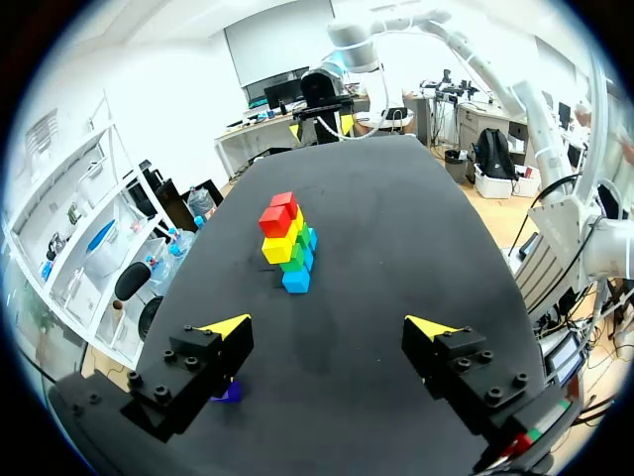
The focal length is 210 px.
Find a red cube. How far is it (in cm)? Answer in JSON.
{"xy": [275, 220], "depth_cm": 25.4}
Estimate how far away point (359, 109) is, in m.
2.263
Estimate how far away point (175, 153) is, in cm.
184.9
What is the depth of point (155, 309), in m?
0.851
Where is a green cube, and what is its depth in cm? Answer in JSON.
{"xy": [295, 263], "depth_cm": 29.1}
